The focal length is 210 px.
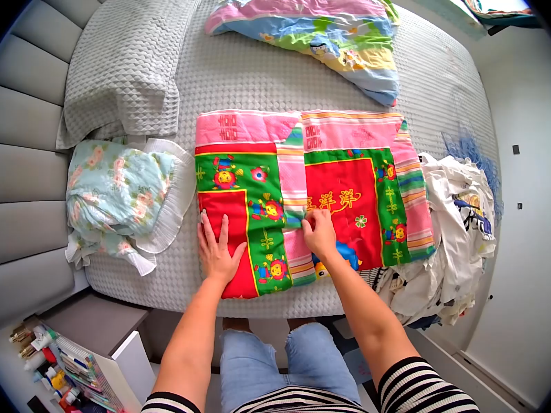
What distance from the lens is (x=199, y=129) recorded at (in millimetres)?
479

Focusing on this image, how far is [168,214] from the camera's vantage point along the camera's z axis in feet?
1.826

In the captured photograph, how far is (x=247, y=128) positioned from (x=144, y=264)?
47.5 cm

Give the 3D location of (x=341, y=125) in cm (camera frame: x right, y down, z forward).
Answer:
(19.0, -23.7, 56.3)

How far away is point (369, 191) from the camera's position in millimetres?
573

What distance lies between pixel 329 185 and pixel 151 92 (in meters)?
0.563

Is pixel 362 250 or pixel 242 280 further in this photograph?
pixel 362 250

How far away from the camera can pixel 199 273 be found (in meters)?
0.586

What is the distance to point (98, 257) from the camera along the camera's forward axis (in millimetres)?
554

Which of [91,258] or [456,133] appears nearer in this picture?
[91,258]

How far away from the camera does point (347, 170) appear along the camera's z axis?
1.869ft

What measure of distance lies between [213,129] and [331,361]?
680mm

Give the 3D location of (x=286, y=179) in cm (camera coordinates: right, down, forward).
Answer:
(2.7, -6.8, 52.4)

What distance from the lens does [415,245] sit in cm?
47.2

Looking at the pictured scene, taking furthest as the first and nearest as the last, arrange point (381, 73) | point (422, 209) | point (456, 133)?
point (456, 133) → point (381, 73) → point (422, 209)

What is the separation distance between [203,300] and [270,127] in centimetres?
43.5

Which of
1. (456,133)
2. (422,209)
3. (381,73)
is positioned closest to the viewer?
(422,209)

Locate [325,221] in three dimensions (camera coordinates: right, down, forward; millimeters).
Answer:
(124, 37, 515)

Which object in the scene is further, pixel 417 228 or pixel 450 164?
pixel 450 164

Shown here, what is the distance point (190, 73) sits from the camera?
1.809 ft

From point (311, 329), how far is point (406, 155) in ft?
2.071

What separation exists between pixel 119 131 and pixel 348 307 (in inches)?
31.05

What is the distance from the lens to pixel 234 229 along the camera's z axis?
513 mm
